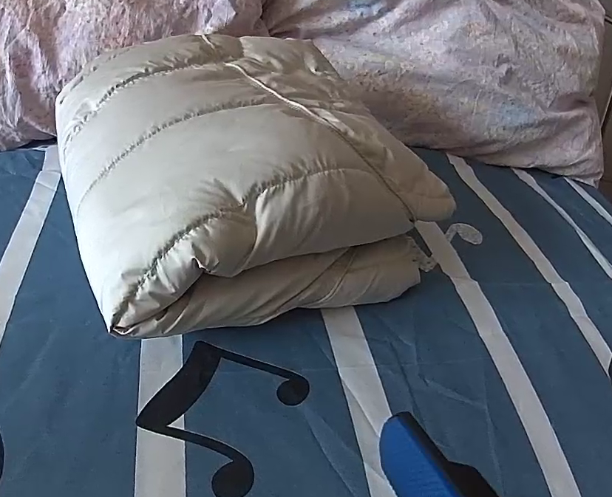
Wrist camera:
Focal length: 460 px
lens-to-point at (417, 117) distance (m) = 0.586
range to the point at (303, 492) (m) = 0.226
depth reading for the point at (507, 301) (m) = 0.393
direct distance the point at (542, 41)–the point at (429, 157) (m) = 0.274
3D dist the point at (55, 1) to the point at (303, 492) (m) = 0.583
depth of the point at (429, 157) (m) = 0.606
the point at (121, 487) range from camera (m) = 0.205
